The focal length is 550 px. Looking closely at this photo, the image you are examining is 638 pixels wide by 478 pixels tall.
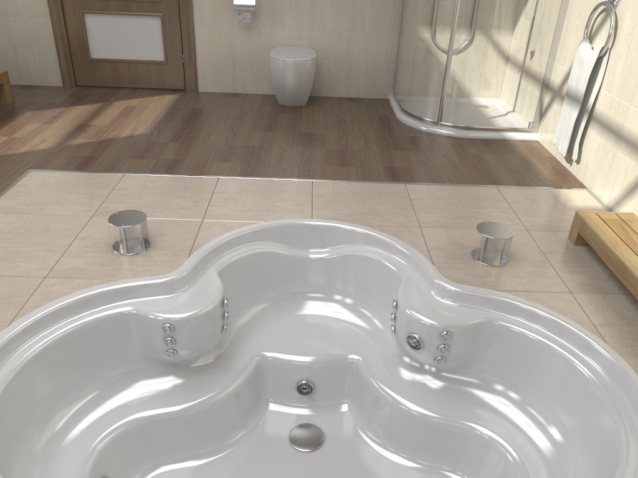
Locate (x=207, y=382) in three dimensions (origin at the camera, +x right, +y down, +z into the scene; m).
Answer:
(-0.44, 0.57, 2.17)

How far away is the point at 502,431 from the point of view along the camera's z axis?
2.02 meters

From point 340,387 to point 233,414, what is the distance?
47 cm

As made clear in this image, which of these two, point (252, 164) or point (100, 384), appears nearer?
point (100, 384)

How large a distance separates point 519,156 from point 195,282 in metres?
2.24

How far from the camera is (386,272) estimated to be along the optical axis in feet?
7.81

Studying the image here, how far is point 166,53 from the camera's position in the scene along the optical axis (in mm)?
4291

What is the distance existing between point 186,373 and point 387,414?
2.65 ft

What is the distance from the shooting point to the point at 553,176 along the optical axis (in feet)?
10.4

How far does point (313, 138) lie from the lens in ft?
11.7

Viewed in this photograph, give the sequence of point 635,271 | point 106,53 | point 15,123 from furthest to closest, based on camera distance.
point 106,53 > point 15,123 > point 635,271

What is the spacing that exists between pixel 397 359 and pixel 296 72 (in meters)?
2.34

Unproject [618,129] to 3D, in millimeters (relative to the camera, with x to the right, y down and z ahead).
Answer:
(1487, -542, 2739)

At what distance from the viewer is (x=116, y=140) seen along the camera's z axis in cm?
337

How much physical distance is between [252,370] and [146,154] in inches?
61.8

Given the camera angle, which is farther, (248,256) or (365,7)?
(365,7)

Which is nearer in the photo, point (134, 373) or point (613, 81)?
point (134, 373)

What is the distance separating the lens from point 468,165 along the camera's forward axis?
3.26 meters

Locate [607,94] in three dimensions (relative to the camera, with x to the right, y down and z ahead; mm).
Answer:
(1490, -749, 2858)

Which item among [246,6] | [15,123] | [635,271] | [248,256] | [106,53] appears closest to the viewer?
[635,271]

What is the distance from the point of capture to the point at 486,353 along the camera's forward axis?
2.11m

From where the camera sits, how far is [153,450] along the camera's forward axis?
2085mm

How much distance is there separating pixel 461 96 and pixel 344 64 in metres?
1.11
